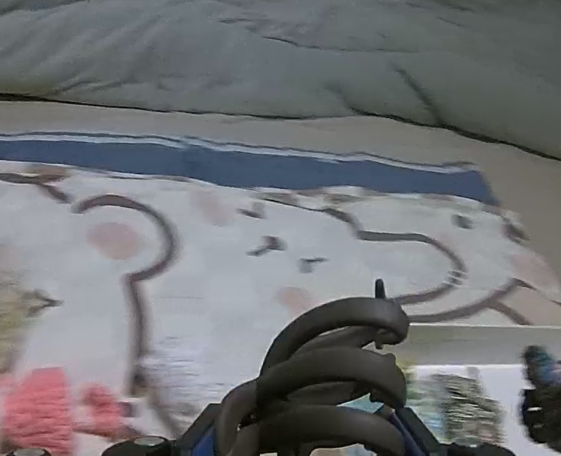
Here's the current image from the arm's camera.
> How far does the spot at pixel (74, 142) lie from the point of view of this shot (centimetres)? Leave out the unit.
56
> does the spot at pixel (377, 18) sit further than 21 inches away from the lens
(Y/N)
Y.
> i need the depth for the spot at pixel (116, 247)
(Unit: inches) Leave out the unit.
18
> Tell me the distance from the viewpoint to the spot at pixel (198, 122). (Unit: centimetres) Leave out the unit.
68
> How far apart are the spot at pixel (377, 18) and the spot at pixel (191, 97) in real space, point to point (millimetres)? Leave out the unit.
319
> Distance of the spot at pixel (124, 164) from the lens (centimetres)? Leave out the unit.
55
